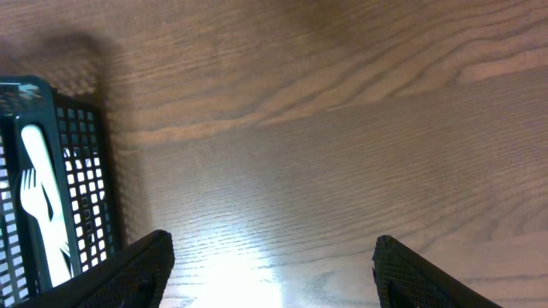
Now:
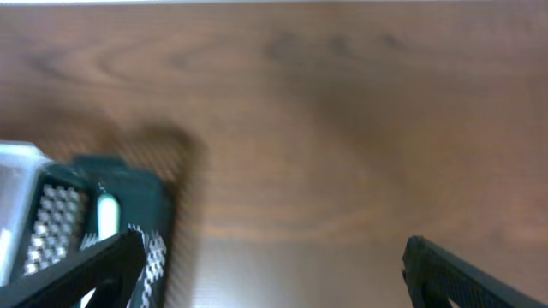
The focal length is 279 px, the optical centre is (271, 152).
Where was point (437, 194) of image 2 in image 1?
[389, 46]
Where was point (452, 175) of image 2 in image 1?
[404, 20]
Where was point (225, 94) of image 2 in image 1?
out of view
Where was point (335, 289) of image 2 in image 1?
[288, 168]
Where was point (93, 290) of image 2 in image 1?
on the gripper
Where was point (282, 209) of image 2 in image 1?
[218, 98]
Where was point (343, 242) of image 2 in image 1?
[290, 119]
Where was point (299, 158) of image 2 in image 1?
[225, 37]
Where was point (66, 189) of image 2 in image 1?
out of view
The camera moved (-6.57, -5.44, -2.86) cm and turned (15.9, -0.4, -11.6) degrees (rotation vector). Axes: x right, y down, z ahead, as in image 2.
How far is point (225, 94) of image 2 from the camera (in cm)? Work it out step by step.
In image 1: out of view, so can't triangulate
Depth by eye: about 38.0 cm
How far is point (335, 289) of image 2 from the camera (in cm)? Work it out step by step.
In image 1: (288, 168)
Lens distortion: small
Without the rotation = (288, 168) rotated by (-15.9, 0.4, 11.6) degrees = (279, 252)
Shift in x = 279 - 335 = -56 px
Pixels from centre = 279 - 271 = 8 px
Depth = (focal length * move right - pixels from centre * move ahead) / shift = (279 * (-6.57) - 8 * (-2.86)) / (-56) = (-1833.03 - (-22.88)) / (-56) = -1810.15 / (-56) = 32.3 cm
